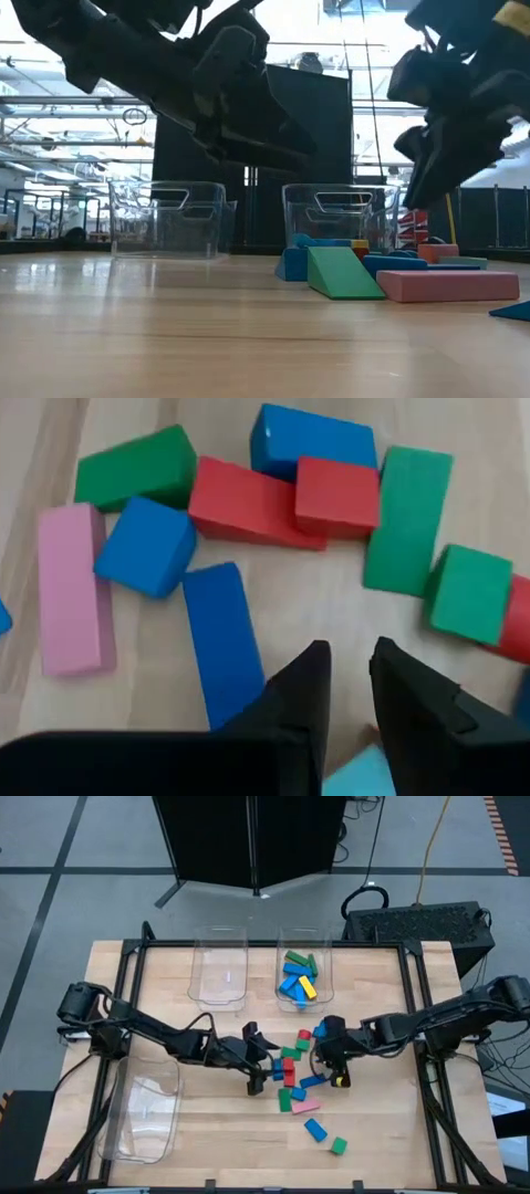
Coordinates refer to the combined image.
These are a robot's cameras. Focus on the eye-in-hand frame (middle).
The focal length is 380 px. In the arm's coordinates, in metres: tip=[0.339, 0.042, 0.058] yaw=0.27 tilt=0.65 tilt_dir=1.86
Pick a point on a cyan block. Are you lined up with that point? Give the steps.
Cyan block: pixel (364, 774)
Where the gripper would land, going straight down: (344, 670)
Offset right in the picture ≈ 0.006 m
Offset up in the picture ≈ -0.041 m
Picture right, in the arm's axes = (cos(yaw), sin(yaw)) = (cos(0.27), sin(0.27)) = (0.964, 0.267)
Picture up, in the arm's axes = (-sin(yaw), cos(yaw)) = (-0.267, 0.964)
Move = offset right × picture right + offset up × picture up = 0.006 × (0.964, 0.267) + (-0.041) × (-0.267, 0.964) = (0.017, -0.038) m
Goal = tip + move = (0.339, 0.042) + (0.017, -0.038) = (0.356, 0.004) m
Distance to move = √(0.017² + (-0.038)²) = 0.042 m
Lined up (within 0.02 m)? 0.042 ≥ 0.02, so no
